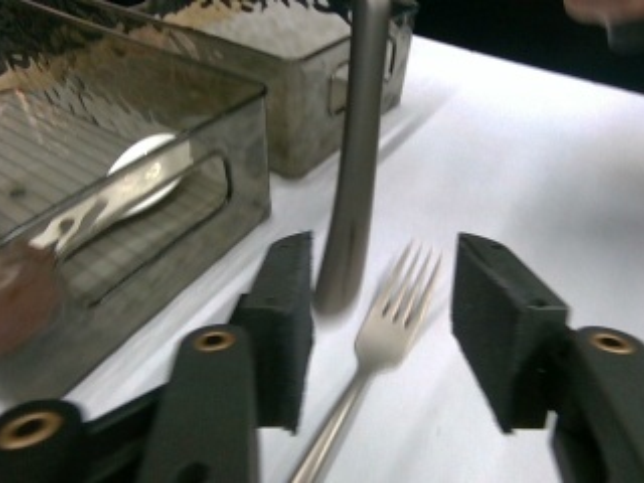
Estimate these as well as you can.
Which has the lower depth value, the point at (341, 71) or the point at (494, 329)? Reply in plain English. The point at (494, 329), I think.
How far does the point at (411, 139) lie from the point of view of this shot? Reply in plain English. Roughly 32.2 centimetres.
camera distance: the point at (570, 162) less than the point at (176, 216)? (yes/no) No
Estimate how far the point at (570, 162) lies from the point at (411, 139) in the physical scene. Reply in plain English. The distance is about 11.8 centimetres.
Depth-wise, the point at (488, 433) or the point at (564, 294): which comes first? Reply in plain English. That's the point at (488, 433).
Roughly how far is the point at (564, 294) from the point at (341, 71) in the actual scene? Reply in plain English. About 17.8 centimetres.
